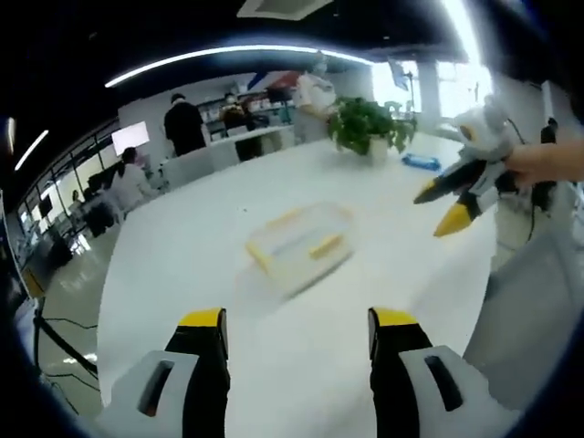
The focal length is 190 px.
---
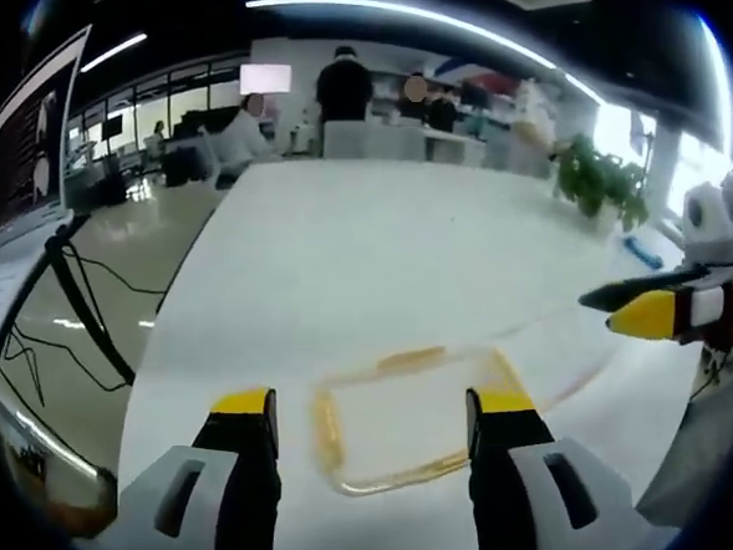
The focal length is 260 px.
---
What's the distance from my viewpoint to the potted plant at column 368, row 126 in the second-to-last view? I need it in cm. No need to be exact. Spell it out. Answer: sixty-three centimetres
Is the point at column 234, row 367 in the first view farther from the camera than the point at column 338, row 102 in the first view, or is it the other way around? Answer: the point at column 338, row 102 in the first view
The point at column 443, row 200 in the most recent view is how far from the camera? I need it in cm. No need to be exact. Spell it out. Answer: sixty-four centimetres
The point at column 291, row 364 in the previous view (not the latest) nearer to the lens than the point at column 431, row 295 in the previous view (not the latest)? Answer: yes
